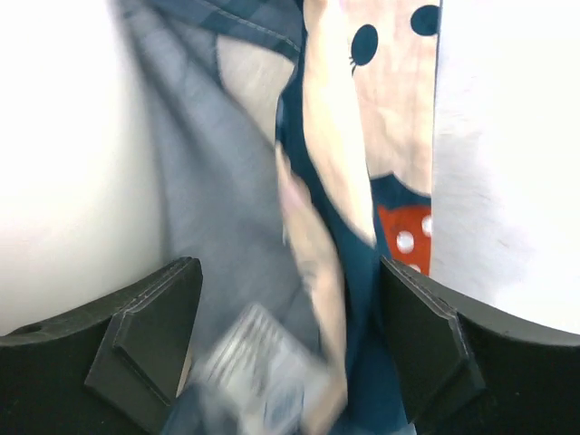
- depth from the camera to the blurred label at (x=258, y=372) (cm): 13
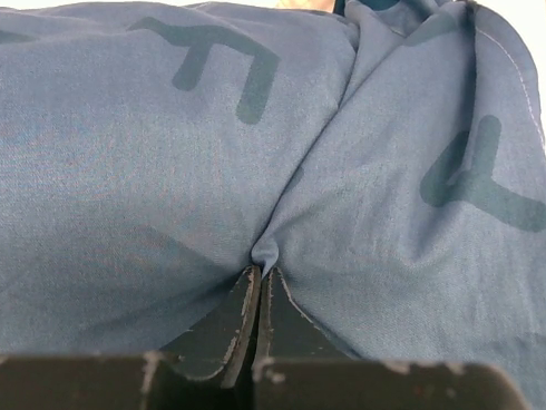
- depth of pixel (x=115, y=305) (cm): 14
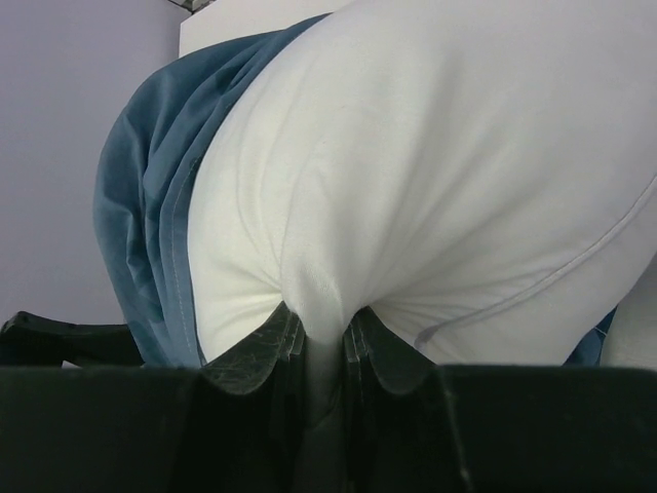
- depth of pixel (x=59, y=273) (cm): 69
